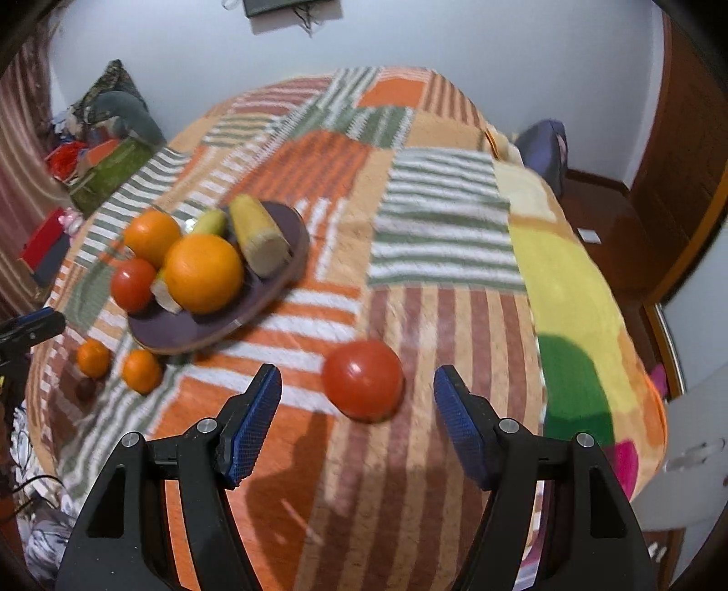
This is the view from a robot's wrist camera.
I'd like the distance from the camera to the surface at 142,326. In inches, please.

Maybe 7.7 in.

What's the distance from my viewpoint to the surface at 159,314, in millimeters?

That's 211 mm.

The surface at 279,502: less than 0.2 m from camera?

Yes

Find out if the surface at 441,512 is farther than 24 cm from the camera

No

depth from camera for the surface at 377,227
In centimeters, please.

Roughly 23.8 cm.

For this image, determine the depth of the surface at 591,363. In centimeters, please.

Maybe 16.0 cm.

